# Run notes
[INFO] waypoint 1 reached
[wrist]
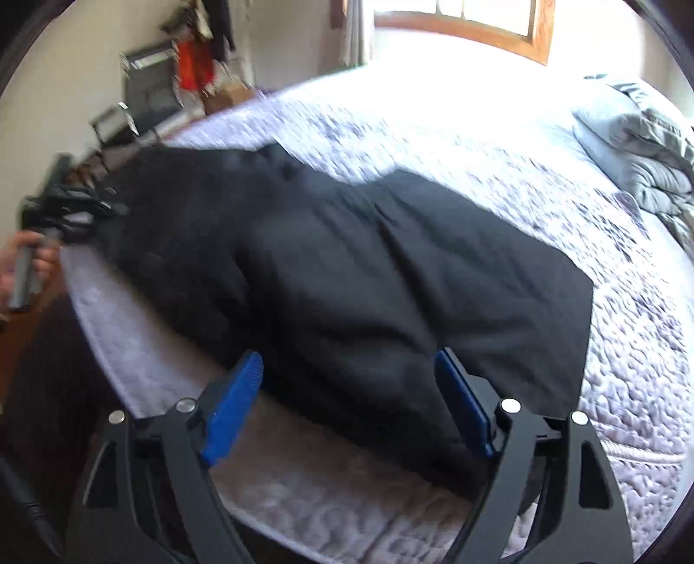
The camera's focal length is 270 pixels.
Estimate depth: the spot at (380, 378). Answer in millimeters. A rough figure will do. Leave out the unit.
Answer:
141
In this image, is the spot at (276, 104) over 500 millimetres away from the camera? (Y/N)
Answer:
Y
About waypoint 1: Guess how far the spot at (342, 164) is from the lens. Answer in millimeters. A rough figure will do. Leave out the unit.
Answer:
400
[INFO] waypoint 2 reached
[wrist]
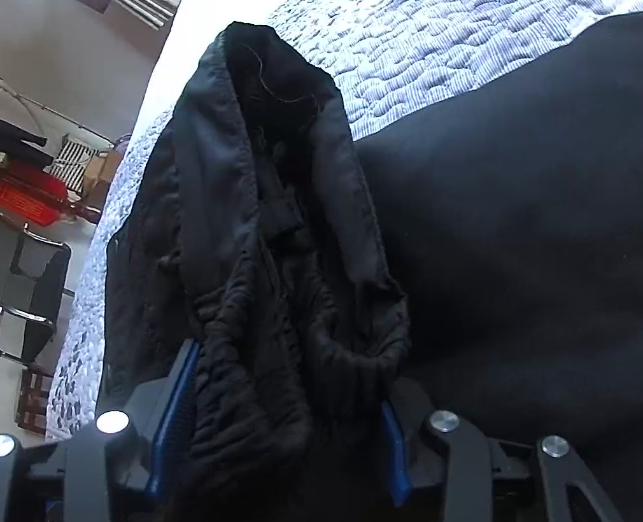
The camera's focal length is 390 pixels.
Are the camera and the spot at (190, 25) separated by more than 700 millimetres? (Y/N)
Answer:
Y
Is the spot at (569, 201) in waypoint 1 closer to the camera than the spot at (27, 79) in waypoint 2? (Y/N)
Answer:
Y
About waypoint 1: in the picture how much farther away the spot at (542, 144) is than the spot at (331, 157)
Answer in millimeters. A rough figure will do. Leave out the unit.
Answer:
185
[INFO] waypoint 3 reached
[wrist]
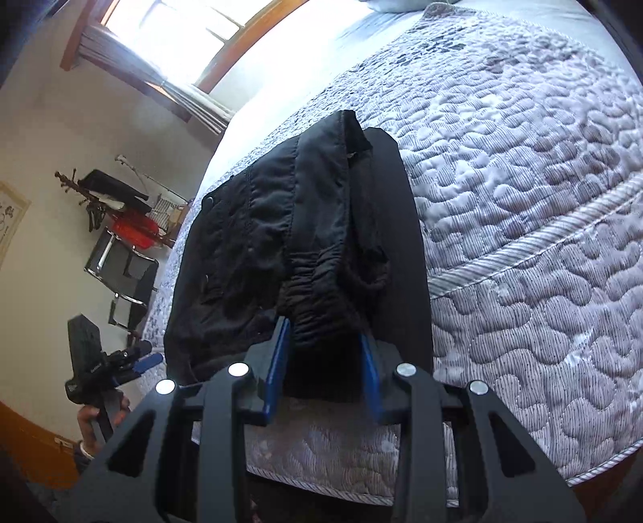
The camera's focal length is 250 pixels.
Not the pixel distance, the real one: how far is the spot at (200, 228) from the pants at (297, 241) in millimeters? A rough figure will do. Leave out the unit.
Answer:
163
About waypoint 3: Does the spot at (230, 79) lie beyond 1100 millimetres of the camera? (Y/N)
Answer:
Y
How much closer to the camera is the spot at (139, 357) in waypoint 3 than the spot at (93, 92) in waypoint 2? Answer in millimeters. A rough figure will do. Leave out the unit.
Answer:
1878
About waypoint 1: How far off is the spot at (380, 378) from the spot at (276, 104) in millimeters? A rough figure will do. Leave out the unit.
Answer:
870
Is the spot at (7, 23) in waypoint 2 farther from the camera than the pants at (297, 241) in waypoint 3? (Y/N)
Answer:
Y
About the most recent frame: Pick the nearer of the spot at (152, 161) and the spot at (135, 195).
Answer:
spot at (135, 195)
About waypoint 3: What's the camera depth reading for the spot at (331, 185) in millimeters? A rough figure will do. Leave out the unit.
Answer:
136
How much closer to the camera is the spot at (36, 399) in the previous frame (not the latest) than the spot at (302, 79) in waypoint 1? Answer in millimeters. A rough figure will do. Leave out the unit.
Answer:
425
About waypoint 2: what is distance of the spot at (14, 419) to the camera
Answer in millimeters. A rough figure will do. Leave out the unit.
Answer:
1496
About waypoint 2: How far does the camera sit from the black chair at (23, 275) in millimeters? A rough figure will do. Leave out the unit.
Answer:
1603
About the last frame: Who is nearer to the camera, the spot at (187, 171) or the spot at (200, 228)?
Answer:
spot at (200, 228)
